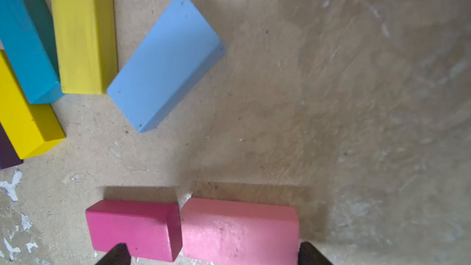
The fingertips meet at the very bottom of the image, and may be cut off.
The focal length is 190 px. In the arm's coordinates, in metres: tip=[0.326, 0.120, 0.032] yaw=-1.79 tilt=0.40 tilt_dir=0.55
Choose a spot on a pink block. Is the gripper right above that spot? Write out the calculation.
Pink block: pixel (238, 234)
Spot straight below the gripper: (214, 247)
Offset right in the image ≈ 0.012 m
Offset up in the image ≈ 0.009 m
Image right, in the arm's axes = (cos(yaw), sin(yaw)) = (cos(-1.79), sin(-1.79)) = (-0.217, -0.976)
Image up, in the arm's axes = (-sin(yaw), cos(yaw)) = (0.976, -0.217)
Move = offset right × image right + offset up × image up = 0.012 × (-0.217, -0.976) + 0.009 × (0.976, -0.217) = (0.006, -0.014) m
New position = tip + move = (0.326, 0.120) + (0.006, -0.014) = (0.332, 0.106) m
Distance to move = √(0.006² + (-0.014)²) = 0.015 m
Lined up (within 0.02 m)? 0.015 < 0.02, so yes
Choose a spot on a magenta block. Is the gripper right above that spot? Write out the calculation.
Magenta block: pixel (134, 228)
Spot straight below the gripper: (214, 247)
Offset right in the image ≈ -0.050 m
Offset up in the image ≈ -0.001 m
Image right, in the arm's axes = (cos(yaw), sin(yaw)) = (cos(-1.79), sin(-1.79)) = (-0.217, -0.976)
Image up, in the arm's axes = (-sin(yaw), cos(yaw)) = (0.976, -0.217)
Move = offset right × image right + offset up × image up = -0.050 × (-0.217, -0.976) + (-0.001) × (0.976, -0.217) = (0.010, 0.049) m
New position = tip + move = (0.326, 0.120) + (0.010, 0.049) = (0.336, 0.169) m
Distance to move = √(0.010² + 0.049²) = 0.050 m
Lined up (within 0.02 m)? 0.050 ≥ 0.02, so no
